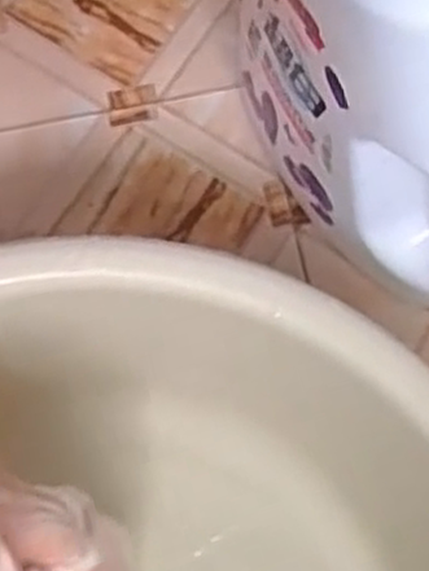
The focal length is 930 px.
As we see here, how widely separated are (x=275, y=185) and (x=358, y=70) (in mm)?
184

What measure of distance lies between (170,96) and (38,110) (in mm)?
74

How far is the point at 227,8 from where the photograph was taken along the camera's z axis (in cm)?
52.3

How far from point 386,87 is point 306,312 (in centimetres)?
9.2

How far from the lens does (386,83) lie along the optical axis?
1.027 feet

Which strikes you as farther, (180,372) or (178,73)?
(178,73)

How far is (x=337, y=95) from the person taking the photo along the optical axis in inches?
13.56

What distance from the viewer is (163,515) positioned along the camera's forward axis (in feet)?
1.52

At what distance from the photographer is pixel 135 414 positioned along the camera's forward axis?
0.47 metres

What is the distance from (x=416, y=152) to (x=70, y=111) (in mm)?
244

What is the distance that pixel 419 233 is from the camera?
0.42 meters

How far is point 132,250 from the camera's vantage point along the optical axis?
1.179ft

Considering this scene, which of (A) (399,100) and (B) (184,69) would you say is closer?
(A) (399,100)

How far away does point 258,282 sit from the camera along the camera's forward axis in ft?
1.17

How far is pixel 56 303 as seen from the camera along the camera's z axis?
14.40 inches

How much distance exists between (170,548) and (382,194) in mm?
198

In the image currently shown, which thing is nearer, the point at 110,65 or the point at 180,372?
the point at 180,372

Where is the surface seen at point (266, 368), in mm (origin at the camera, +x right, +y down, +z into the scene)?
(26, 40, 467)

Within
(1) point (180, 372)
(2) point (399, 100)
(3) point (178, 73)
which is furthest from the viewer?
(3) point (178, 73)

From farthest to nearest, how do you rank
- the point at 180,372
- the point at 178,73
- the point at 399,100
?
the point at 178,73 → the point at 180,372 → the point at 399,100

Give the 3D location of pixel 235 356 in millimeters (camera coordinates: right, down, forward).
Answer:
(11, 34, 465)

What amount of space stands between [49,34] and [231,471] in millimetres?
263

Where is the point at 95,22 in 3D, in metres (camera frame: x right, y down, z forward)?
(-0.069, -0.152, 0.527)
